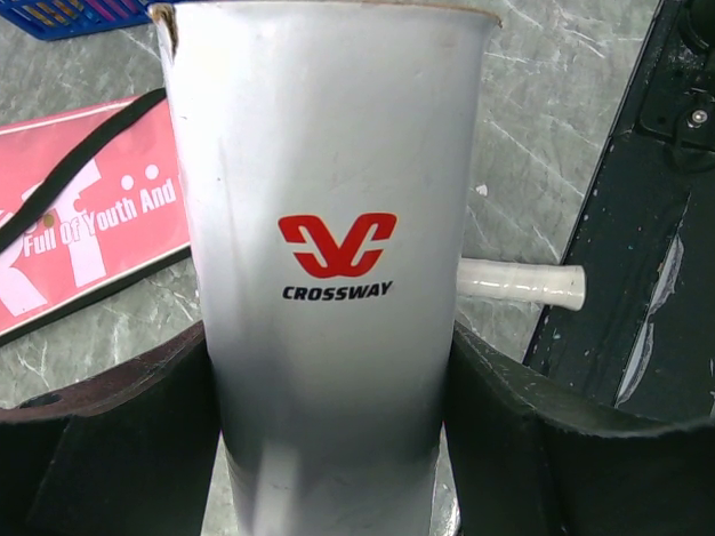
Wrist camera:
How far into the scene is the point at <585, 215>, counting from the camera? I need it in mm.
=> about 332 millimetres
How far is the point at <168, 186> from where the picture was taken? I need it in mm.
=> about 352 millimetres
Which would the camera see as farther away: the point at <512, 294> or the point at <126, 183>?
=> the point at <126, 183>
